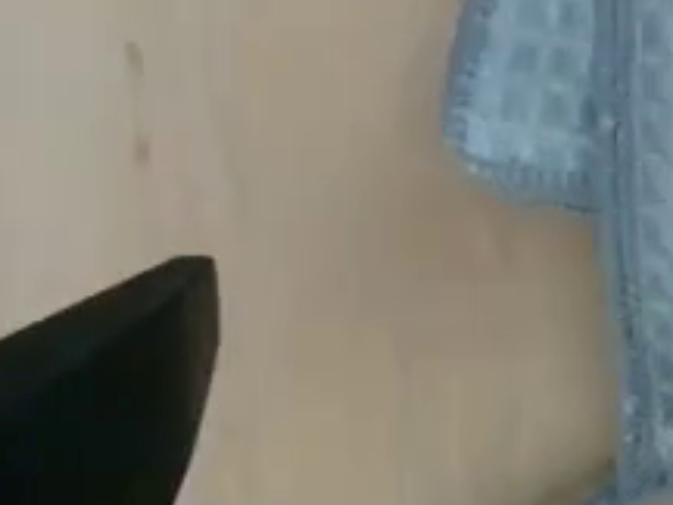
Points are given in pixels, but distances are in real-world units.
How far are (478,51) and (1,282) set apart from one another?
0.101 m

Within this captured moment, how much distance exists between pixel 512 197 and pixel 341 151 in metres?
0.031

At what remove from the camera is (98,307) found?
98 mm

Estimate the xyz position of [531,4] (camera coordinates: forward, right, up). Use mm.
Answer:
(158, 32, 40)

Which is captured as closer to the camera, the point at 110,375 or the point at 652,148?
the point at 110,375

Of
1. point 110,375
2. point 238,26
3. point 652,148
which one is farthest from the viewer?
point 238,26

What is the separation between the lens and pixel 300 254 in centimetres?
18.3

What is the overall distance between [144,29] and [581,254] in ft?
0.285

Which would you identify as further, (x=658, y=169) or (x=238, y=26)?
(x=238, y=26)

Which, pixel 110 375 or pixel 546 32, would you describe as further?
pixel 546 32

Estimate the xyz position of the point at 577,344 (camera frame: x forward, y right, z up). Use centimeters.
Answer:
(17.1, 4.1, -1.6)

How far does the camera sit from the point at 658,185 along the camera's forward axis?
0.500 feet

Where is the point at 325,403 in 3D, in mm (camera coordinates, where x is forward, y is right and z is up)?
(187, -1, -27)

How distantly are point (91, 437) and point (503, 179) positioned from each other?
0.316 ft

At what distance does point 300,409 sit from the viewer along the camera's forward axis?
0.617 feet

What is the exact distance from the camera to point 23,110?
195 millimetres

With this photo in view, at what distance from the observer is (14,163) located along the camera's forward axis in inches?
7.76

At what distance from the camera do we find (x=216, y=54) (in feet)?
0.595

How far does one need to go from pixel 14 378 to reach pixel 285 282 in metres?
0.104

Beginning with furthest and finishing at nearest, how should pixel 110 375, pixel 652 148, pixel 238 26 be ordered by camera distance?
pixel 238 26 > pixel 652 148 > pixel 110 375

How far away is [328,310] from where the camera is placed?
7.22 inches

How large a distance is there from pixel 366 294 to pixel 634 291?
4.8 centimetres

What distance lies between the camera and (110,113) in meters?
0.190
